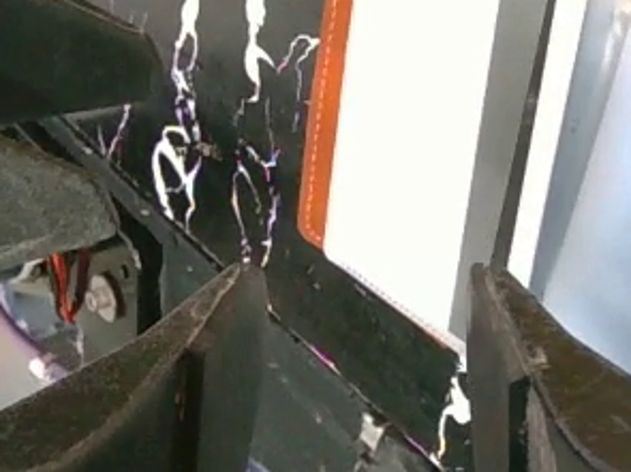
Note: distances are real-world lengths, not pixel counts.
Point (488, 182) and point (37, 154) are 3.3 in apart.
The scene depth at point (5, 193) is 6.4 in.
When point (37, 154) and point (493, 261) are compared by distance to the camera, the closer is point (37, 154).
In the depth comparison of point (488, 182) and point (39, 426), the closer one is point (39, 426).
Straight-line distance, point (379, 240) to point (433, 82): 1.7 in.
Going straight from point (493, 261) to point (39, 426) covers 4.8 in.
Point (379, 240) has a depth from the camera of 8.6 in.
